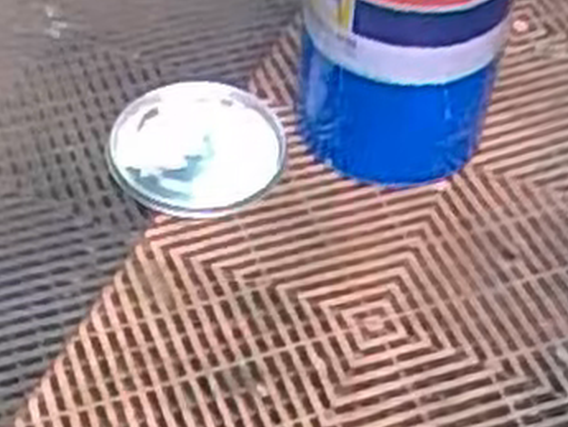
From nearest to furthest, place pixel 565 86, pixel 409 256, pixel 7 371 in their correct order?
pixel 7 371
pixel 409 256
pixel 565 86

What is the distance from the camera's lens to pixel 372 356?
2.905ft

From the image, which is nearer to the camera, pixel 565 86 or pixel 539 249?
pixel 539 249

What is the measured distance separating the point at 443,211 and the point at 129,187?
26.3cm

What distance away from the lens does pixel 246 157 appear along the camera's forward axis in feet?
3.305

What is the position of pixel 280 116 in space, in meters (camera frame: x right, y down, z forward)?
(-0.003, -0.088, 1.062)

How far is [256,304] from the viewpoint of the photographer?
2.981 feet

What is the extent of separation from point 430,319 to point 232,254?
16.6cm

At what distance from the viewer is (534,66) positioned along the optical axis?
1077 millimetres

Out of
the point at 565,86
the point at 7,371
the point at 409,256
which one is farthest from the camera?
the point at 565,86

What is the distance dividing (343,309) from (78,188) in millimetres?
255

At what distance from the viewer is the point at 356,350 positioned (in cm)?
88.9

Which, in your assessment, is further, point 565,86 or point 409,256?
point 565,86

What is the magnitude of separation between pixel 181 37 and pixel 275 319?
1.155 feet

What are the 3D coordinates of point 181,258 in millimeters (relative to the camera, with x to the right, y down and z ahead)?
(-82, 36, 941)

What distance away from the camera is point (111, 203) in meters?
0.981

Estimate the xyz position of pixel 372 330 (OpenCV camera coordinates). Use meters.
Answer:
(0.067, 0.089, 0.899)

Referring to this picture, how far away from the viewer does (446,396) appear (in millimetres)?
863

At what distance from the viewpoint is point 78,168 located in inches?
39.49

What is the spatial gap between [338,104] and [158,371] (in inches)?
10.38

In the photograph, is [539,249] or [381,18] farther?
[539,249]

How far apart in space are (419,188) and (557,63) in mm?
199

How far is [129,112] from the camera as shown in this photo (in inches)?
40.59
